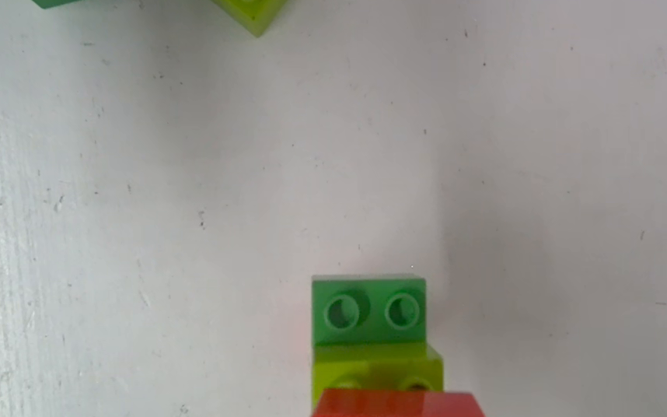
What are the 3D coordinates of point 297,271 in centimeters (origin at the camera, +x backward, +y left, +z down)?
(-23.8, 1.5, 2.7)

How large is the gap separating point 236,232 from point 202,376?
0.06 m

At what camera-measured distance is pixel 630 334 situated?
0.24 m

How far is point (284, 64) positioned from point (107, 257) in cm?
10.9

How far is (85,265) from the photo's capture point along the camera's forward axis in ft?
0.77

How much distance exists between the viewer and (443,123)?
0.801 ft

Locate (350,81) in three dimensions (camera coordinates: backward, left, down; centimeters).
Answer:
(-24.3, -1.0, -5.4)

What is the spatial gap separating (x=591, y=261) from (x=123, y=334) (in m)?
0.22

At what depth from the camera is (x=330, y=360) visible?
13.4 centimetres

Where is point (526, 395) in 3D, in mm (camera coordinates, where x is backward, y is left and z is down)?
(-241, -93, 84)

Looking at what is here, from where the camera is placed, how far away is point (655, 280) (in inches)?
9.70

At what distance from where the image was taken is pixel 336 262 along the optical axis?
23.9 cm

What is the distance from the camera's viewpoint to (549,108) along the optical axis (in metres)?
0.25

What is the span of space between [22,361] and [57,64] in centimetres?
11.7

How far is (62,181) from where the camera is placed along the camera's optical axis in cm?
23.5

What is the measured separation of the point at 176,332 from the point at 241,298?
30mm

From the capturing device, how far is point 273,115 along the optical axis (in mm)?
240

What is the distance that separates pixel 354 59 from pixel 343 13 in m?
0.02
